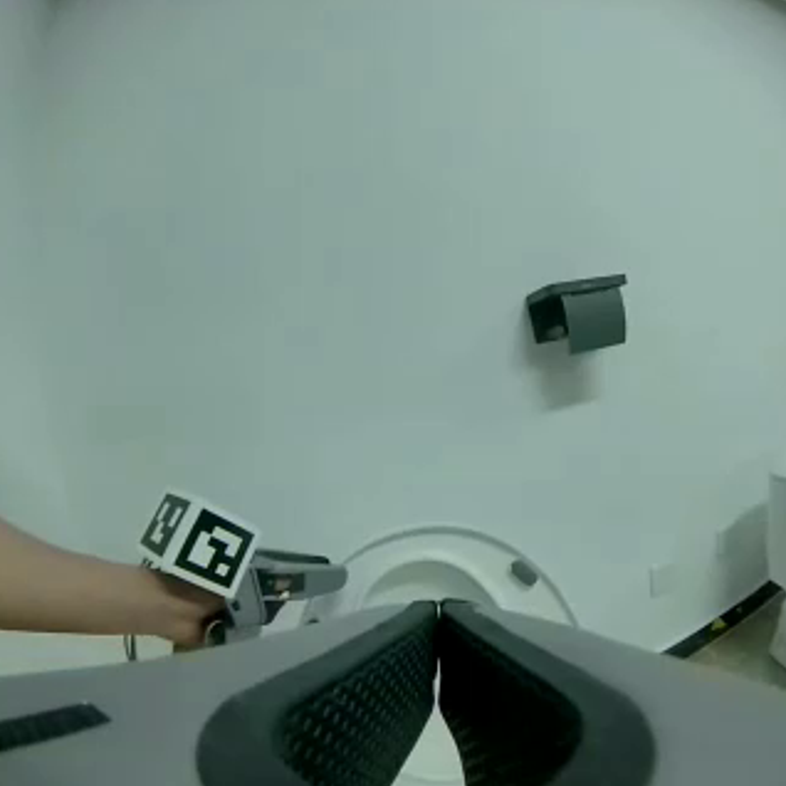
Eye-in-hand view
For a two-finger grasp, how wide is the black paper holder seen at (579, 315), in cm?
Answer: about 12.9 cm
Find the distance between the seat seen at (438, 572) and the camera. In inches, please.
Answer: about 16.9 in
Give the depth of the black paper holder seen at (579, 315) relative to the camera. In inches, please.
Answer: about 24.9 in
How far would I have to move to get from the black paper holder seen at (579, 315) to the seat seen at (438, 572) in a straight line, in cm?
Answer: about 48.6 cm
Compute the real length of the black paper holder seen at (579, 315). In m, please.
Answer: about 0.183 m
